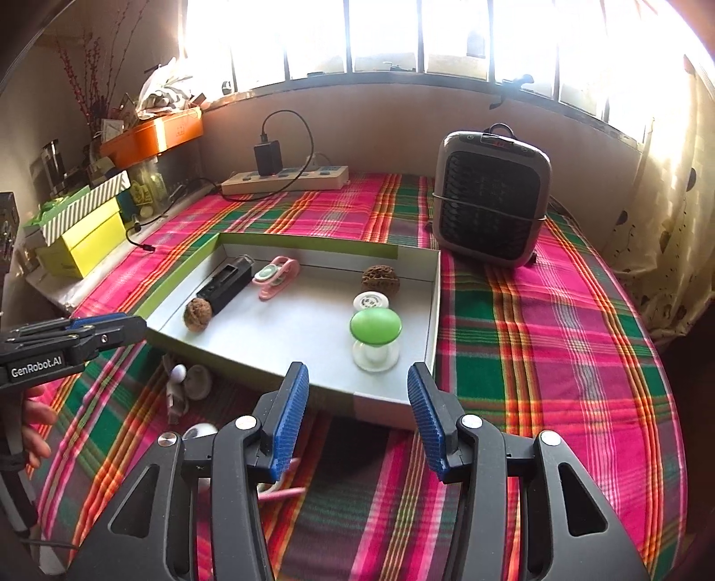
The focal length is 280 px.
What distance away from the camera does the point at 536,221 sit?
0.212 m

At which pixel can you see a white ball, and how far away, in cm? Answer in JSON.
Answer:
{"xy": [179, 372], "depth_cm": 15.0}

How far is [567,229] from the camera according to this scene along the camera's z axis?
353 millimetres

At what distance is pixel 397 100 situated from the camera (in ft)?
1.375

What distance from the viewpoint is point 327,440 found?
0.149 meters

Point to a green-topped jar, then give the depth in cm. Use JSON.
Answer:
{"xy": [376, 340], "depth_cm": 16.4}

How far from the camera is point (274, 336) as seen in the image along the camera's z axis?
0.210 metres

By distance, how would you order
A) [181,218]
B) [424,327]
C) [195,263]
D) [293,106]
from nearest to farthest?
[424,327] → [195,263] → [181,218] → [293,106]

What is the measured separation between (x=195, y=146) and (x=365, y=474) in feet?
2.378

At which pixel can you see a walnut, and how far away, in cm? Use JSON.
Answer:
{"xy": [198, 314], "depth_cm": 20.4}

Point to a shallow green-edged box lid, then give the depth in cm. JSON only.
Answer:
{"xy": [384, 409], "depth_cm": 13.6}

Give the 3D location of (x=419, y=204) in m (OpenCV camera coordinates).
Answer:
(0.098, -0.145, 0.396)

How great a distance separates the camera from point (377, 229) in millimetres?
333

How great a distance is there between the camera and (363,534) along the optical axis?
105mm

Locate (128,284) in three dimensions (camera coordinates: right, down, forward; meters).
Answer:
(-0.314, -0.022, 0.283)

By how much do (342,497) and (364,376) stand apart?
0.082 metres

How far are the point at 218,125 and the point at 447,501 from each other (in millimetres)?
756

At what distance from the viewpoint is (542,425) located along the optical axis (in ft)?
0.456

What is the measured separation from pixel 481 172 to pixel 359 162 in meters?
0.362

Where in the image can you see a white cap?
(370, 302)

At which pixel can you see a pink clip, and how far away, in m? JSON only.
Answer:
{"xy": [275, 276], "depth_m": 0.238}

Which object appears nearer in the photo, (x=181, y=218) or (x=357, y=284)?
(x=357, y=284)

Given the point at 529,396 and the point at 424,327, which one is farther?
the point at 424,327
